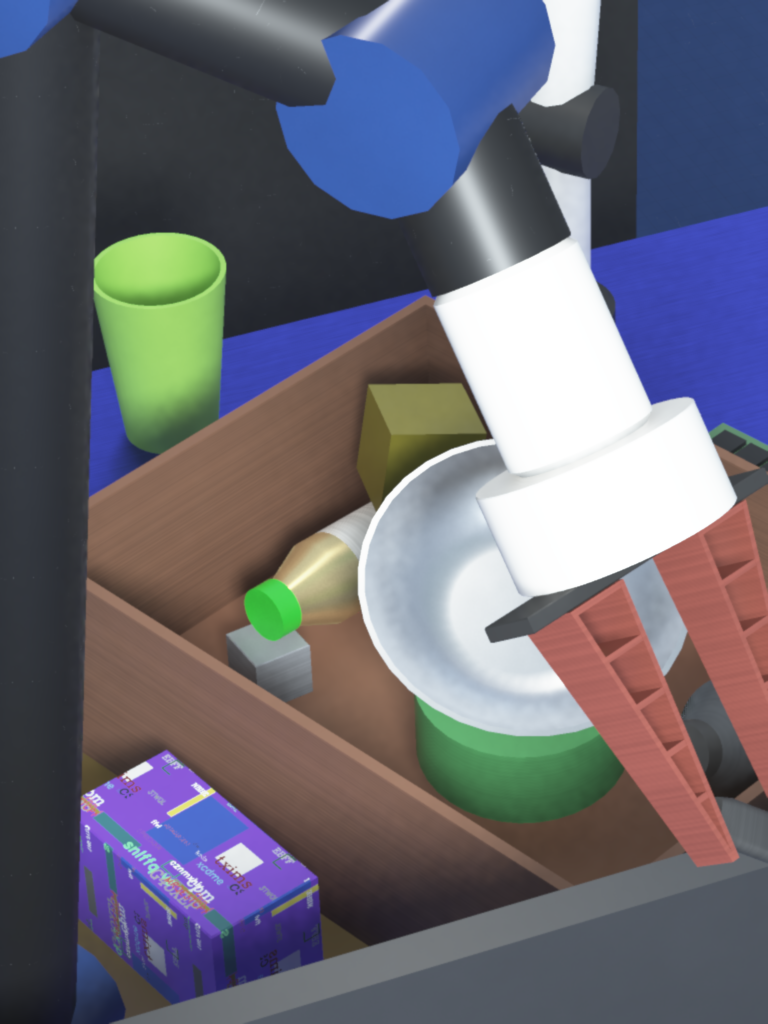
* **measured depth of the cup at (163, 334):** 6.4 feet
* **Euclidean distance the box at (191, 885) to point (465, 574):** 0.7 feet
* **sensor-to-box at (191, 885) distance:** 5.3 feet
